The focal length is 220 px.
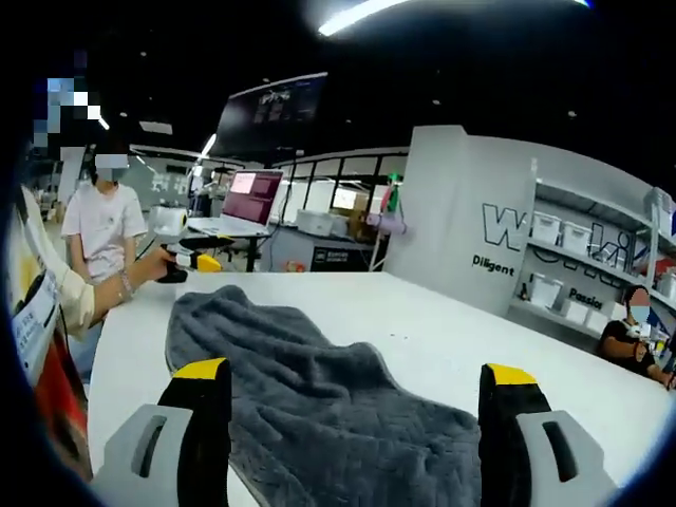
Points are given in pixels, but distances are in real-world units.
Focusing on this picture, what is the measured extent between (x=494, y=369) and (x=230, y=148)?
1.087m

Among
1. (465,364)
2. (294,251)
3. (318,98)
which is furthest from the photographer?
(294,251)

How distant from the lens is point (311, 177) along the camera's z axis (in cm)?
546.4

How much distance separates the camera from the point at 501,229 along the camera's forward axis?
2.157 m

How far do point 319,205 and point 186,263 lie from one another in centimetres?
507.7

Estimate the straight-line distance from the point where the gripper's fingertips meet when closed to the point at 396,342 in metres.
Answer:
0.368

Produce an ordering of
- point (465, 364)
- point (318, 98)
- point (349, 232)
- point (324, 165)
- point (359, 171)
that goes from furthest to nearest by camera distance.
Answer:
point (324, 165) > point (359, 171) > point (349, 232) > point (318, 98) > point (465, 364)

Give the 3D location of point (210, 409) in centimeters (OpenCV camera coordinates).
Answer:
(-5.7, 6.0, 6.3)

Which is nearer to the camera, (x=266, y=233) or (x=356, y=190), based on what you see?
(x=266, y=233)

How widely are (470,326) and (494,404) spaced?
2.258ft

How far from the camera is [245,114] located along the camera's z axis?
29.39 inches

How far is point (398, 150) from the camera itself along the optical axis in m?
3.689

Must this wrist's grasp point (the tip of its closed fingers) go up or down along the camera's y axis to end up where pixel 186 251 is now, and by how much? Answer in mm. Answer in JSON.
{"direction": "up", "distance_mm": 78}

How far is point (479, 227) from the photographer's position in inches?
92.06

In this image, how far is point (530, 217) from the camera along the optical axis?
1.424m

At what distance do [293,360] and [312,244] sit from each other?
214.9 cm

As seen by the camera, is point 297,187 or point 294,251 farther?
point 297,187

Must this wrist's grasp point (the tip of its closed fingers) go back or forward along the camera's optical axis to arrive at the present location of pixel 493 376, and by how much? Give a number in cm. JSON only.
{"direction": "back", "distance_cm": 4.8}

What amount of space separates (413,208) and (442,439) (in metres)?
2.858

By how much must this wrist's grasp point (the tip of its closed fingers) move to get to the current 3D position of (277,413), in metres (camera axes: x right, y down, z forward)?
(-0.090, 0.106, 0.064)

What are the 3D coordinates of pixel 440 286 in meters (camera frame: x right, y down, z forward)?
(1.133, 0.292, 2.633)

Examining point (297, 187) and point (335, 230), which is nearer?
point (335, 230)

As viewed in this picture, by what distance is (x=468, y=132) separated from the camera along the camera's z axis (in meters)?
2.334

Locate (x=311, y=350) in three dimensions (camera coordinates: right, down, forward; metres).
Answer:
(-0.053, 0.117, 0.283)

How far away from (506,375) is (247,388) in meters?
0.280

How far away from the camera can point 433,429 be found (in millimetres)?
212

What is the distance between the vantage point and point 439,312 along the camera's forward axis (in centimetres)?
73.7
